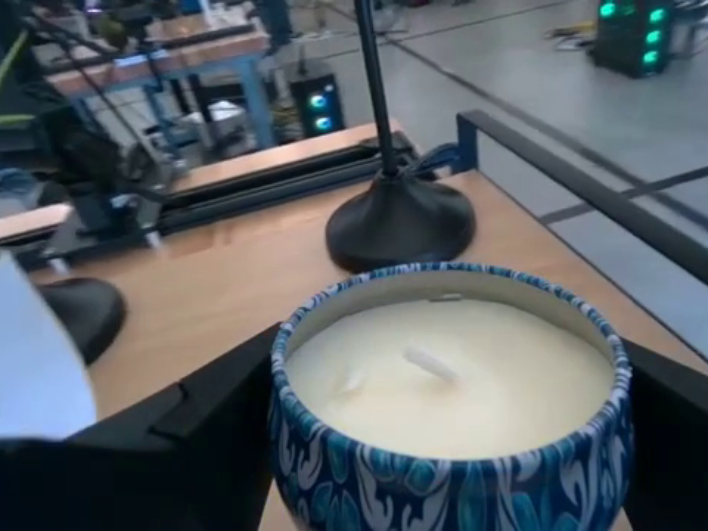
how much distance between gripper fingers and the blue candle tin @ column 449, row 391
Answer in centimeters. About 2.8 cm straight-line.
